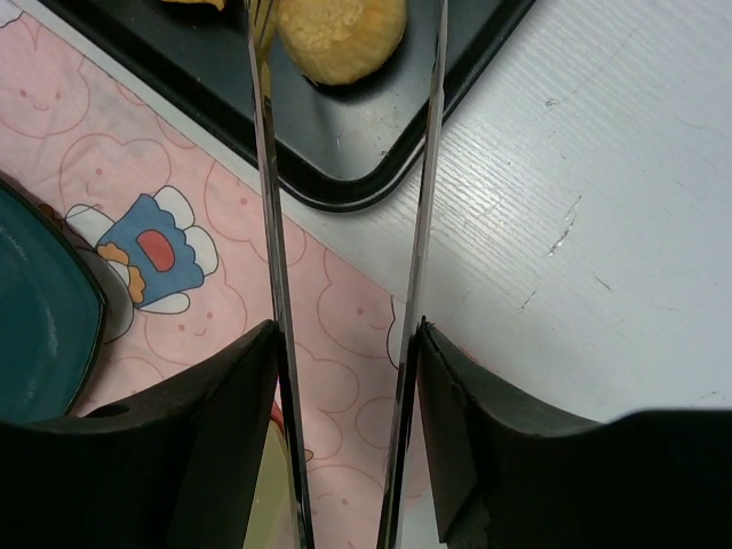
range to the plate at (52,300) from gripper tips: 199 mm
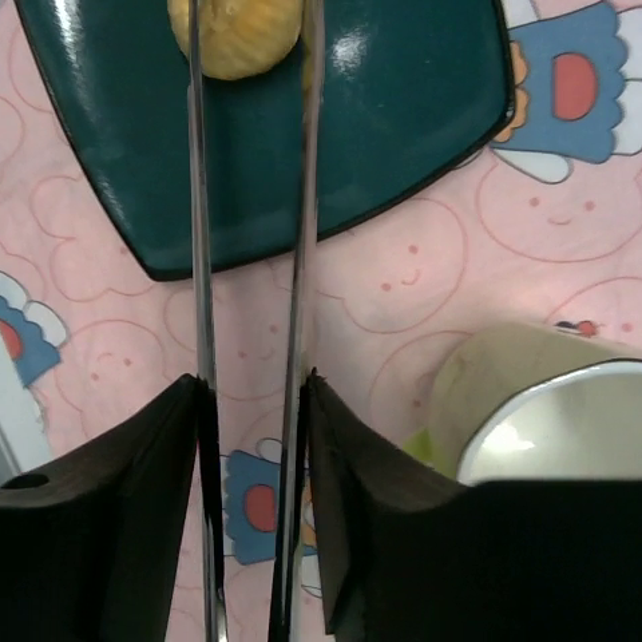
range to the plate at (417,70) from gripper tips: 145 mm
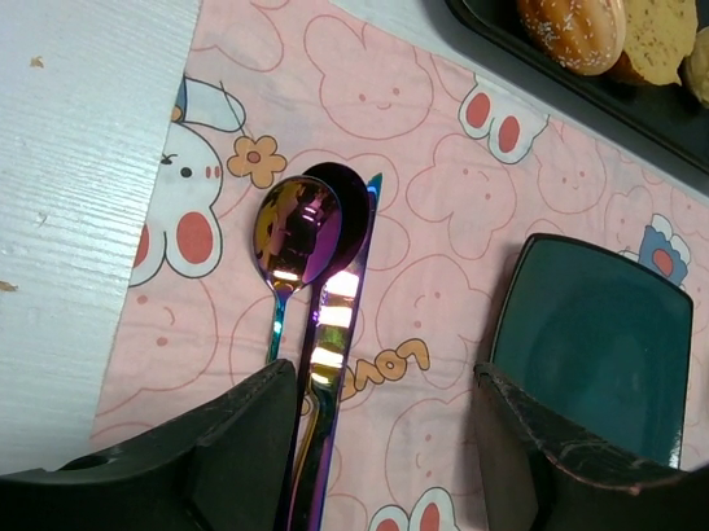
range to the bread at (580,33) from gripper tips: 254 mm
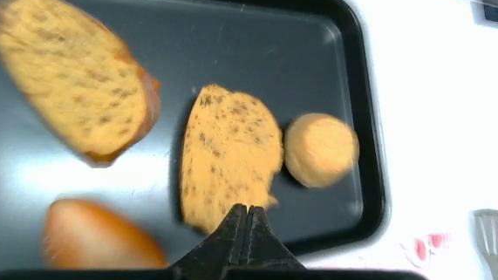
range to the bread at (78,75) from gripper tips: 148 mm
